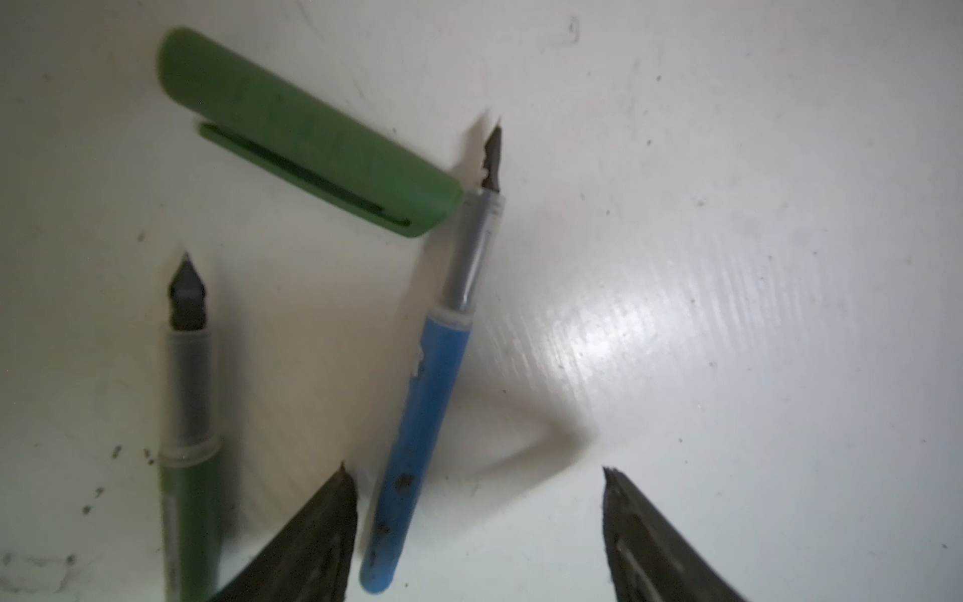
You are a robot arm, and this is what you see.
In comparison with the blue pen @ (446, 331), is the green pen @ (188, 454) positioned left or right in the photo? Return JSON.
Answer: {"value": "left"}
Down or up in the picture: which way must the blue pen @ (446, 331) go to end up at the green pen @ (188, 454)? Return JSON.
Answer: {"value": "down"}
